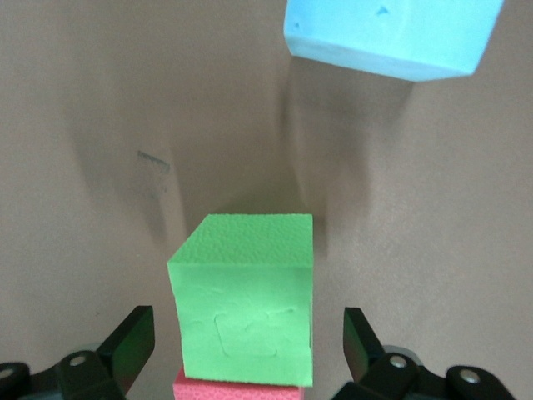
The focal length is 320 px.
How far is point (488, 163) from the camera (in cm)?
15.9
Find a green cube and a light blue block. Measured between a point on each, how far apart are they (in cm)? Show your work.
Green cube: pixel (241, 272), depth ~ 12.8 cm
Light blue block: pixel (415, 41), depth ~ 9.6 cm
Offset across the image ~ 9.4 cm
Depth offset = 12.8 - 9.6 = 3.2 cm
Straight-line distance = sqrt(offset across the image**2 + depth offset**2) = sqrt(9.4**2 + 3.2**2) = 9.9 cm
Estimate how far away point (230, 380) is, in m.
0.14
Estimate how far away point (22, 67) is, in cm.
17.2
